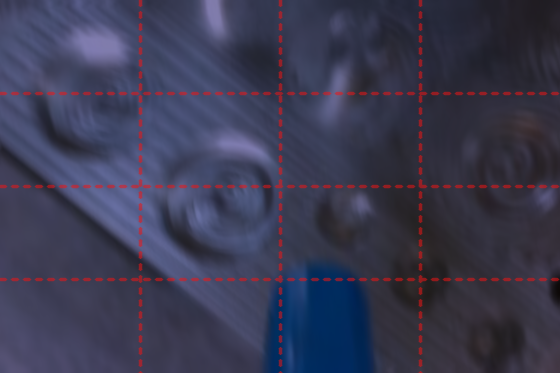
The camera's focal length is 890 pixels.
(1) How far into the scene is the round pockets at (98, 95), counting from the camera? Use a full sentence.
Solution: The round pockets at (98, 95) has a depth from the camera of 0.285 m.
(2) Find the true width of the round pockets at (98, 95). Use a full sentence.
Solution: The real width of the round pockets at (98, 95) is roughly 0.035 m.
